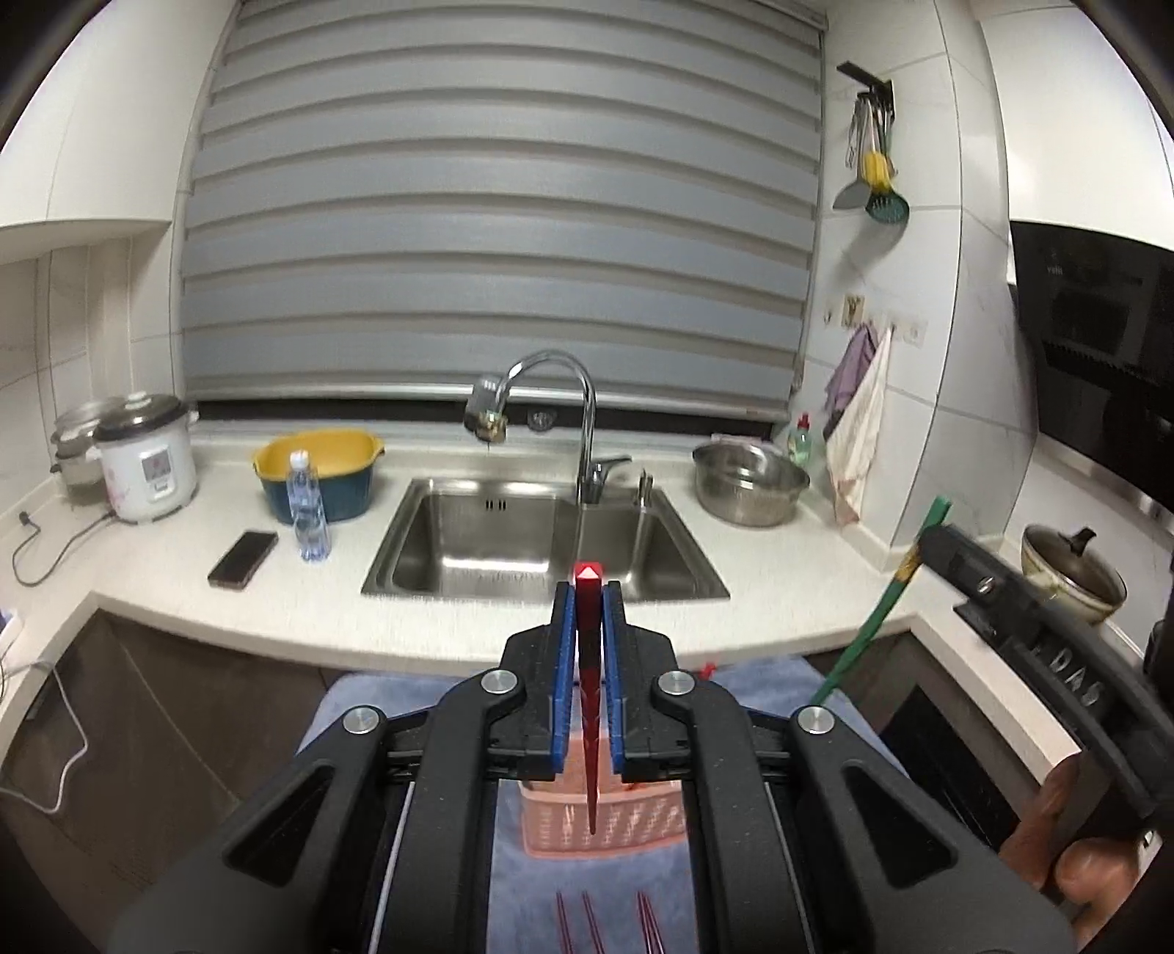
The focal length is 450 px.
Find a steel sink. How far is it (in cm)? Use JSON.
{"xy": [543, 543], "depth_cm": 103.0}
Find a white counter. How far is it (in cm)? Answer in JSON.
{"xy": [469, 616], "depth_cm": 58.7}
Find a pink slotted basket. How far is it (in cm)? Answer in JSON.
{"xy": [608, 817], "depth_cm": 29.5}
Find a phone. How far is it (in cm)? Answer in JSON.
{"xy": [243, 559], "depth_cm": 58.0}
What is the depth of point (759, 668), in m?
0.585
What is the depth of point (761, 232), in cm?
95.4
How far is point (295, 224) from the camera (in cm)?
77.1
